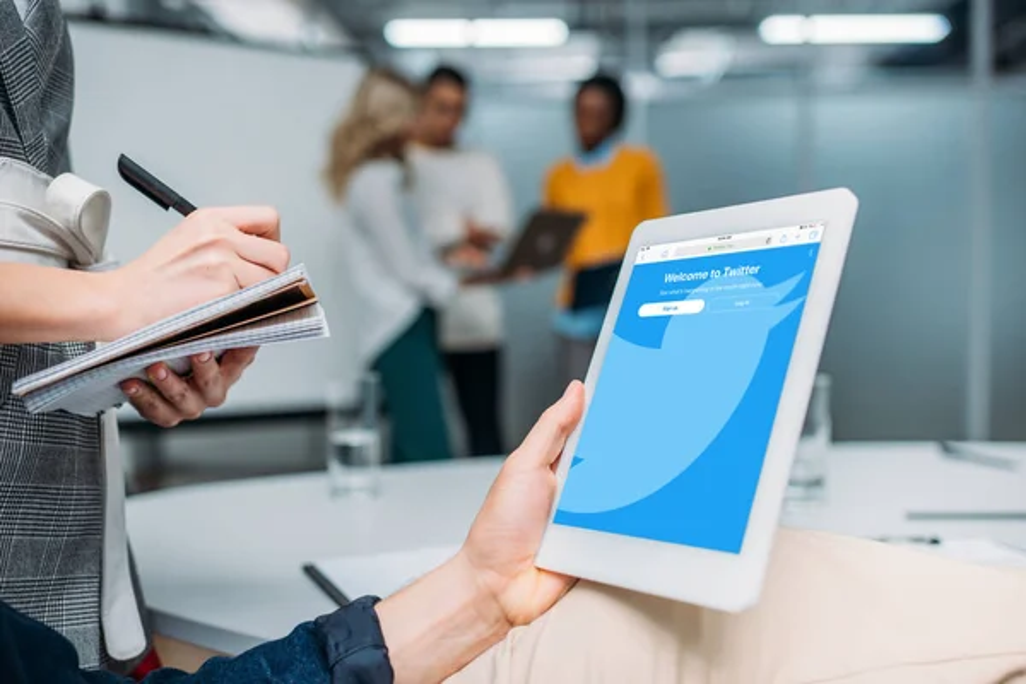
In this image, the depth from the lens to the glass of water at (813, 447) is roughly 163 cm.
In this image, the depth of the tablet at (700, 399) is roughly 98 cm.
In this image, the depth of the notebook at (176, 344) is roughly 103 cm.
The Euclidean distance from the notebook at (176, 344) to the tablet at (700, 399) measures 32 cm.
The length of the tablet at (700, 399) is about 24 cm.
